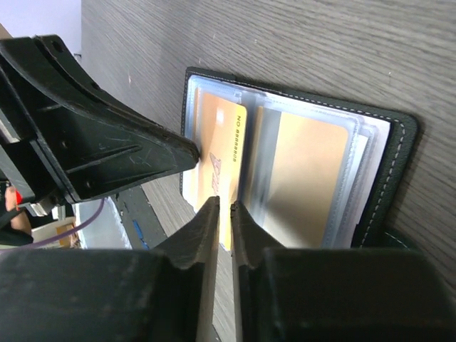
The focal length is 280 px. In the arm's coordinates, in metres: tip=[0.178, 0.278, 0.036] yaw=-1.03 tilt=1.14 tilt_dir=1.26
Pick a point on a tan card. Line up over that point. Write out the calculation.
Tan card: pixel (311, 145)
Where the gripper would land: (256, 199)
Gap right in the image ≈ 0.044 m
Gap up in the image ≈ 0.033 m
Image right, in the arm's axes = (cos(yaw), sin(yaw)) = (cos(-1.03), sin(-1.03)) = (0.515, -0.857)
Image up, in the arm's axes = (-sin(yaw), cos(yaw)) = (0.857, 0.515)
Move = gap right * image right + gap up * image up = 0.044 * (0.515, -0.857) + 0.033 * (0.857, 0.515) = (0.051, -0.021) m
Target = tip + move = (0.178, 0.278) + (0.051, -0.021) = (0.229, 0.257) m
Length of the move = sqrt(0.051^2 + (-0.021)^2) = 0.055 m
Lined up before moving (within 0.02 m)? 0.055 >= 0.02, so no
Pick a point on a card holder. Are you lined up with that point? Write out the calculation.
Card holder: pixel (371, 127)
Where the gripper would land: (256, 199)
Gap right in the image ≈ 0.069 m
Gap up in the image ≈ 0.040 m
Image right, in the arm's axes = (cos(yaw), sin(yaw)) = (cos(-1.03), sin(-1.03)) = (0.515, -0.857)
Image up, in the arm's axes = (-sin(yaw), cos(yaw)) = (0.857, 0.515)
Move = gap right * image right + gap up * image up = 0.069 * (0.515, -0.857) + 0.040 * (0.857, 0.515) = (0.070, -0.039) m
Target = tip + move = (0.178, 0.278) + (0.070, -0.039) = (0.248, 0.239) m
Length of the move = sqrt(0.070^2 + (-0.039)^2) = 0.080 m
Lined up (within 0.02 m)? 0.080 >= 0.02, so no
